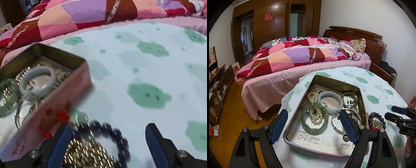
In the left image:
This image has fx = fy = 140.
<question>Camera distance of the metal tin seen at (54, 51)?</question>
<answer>Approximately 26 cm.</answer>
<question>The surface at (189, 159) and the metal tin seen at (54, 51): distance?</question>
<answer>Approximately 26 cm.</answer>
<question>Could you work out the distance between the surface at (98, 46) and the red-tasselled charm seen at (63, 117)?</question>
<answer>The distance is about 19 cm.</answer>
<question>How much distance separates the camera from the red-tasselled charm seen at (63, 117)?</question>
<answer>Roughly 17 cm from the viewpoint.</answer>
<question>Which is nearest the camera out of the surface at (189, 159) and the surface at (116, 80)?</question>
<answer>The surface at (189, 159).</answer>
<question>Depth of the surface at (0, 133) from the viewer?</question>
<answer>It's roughly 18 cm from the lens.</answer>
